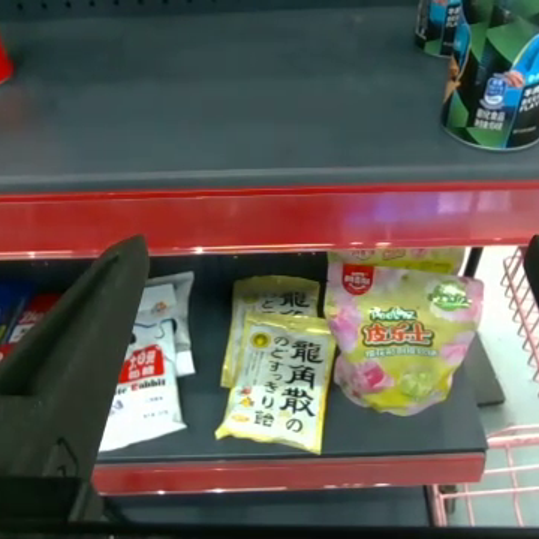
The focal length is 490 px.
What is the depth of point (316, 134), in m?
0.326
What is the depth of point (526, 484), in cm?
105.2
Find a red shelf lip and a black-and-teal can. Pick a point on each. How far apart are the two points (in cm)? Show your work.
Red shelf lip: at (193, 222), depth ≈ 29.9 cm
Black-and-teal can: at (505, 77), depth ≈ 27.7 cm
Gap in the image plane ≈ 19.8 cm
Depth gap = 29.9 - 27.7 = 2.2 cm
Distance = √(gap in the image plane² + depth gap²) = √(19.8² + 2.2²) = 19.9 cm
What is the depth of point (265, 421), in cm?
61.8
